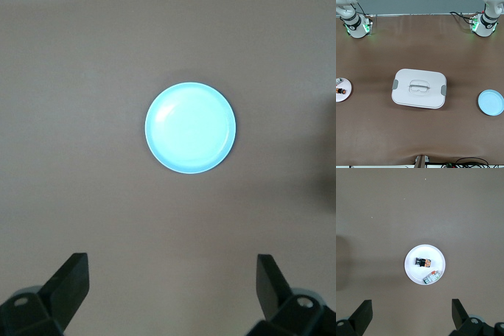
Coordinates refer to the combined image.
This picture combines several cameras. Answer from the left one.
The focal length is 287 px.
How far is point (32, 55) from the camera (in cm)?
59.8
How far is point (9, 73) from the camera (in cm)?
60.6
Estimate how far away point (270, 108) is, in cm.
58.9
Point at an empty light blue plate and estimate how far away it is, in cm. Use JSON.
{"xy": [190, 127], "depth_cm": 59.6}
